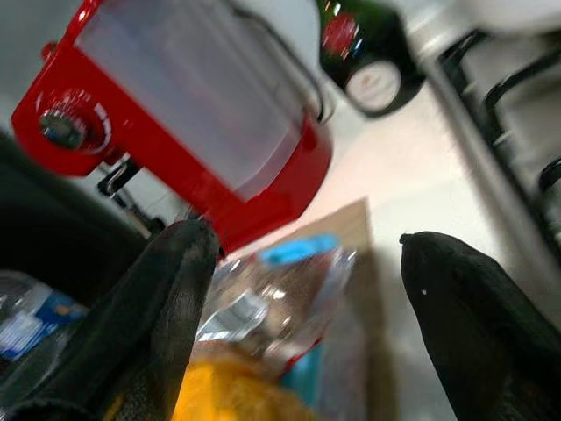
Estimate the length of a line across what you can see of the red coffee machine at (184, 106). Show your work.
Physical size ≈ 29.4 cm
Edge pixels: (54, 46), (325, 172)
Apparent size = sqrt((325 - 54)^2 + (172 - 46)^2) = 299 px
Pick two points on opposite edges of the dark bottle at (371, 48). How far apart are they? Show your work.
Physical size ≈ 9.0 cm
Edge pixels: (323, 68), (404, 35)
Apparent size = sqrt((404 - 323)^2 + (68 - 35)^2) = 87 px
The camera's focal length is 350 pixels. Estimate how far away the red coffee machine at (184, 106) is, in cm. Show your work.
Distance from the camera = focal length * physical size / apparent size = 350 * 29.4 / 299 = 34.4 cm
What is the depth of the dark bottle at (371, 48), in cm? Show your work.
Distance from the camera = focal length * physical size / apparent size = 350 * 9.0 / 87 = 36.2 cm
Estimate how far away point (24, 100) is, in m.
0.347
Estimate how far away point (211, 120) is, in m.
0.348
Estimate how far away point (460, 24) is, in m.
0.408
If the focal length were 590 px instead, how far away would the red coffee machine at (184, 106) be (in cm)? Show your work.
Distance from the camera = focal length * physical size / apparent size = 590 * 29.4 / 299 = 58.0 cm
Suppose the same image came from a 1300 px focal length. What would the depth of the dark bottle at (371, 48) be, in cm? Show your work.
Distance from the camera = focal length * physical size / apparent size = 1300 * 9.0 / 87 = 134.5 cm
